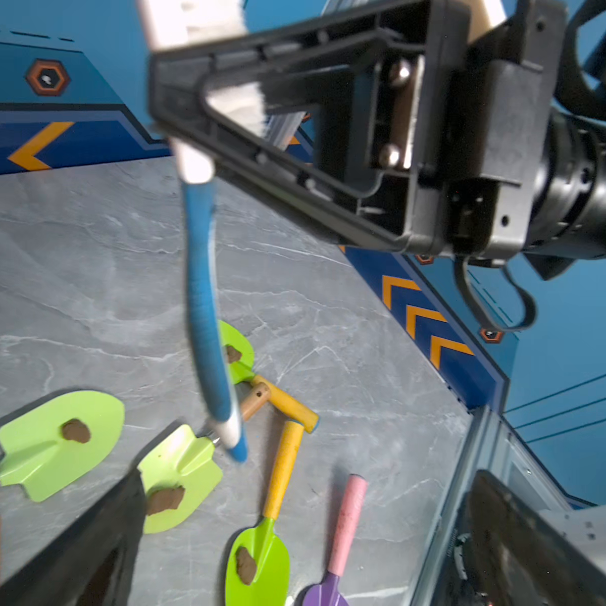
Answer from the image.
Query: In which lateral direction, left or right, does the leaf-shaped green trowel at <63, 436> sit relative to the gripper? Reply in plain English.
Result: To line up with the leaf-shaped green trowel at <63, 436>, the gripper must shift left.
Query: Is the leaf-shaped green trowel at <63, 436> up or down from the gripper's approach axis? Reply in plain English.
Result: In the gripper's own frame, the vertical direction toward the leaf-shaped green trowel at <63, 436> is down.
